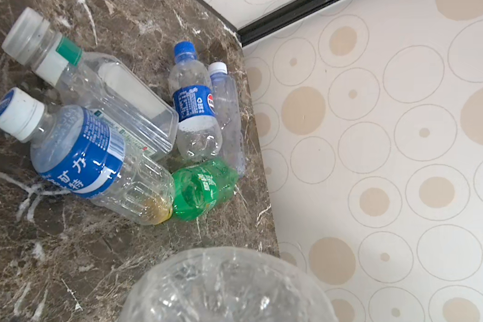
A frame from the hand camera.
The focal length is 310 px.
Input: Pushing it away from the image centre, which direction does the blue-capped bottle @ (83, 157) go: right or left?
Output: left
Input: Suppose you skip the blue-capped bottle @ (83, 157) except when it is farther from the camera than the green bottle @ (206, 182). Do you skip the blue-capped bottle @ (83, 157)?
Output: yes
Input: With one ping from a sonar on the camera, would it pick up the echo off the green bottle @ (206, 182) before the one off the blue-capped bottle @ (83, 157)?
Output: no
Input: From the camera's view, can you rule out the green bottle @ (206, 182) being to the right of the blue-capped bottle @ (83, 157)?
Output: no
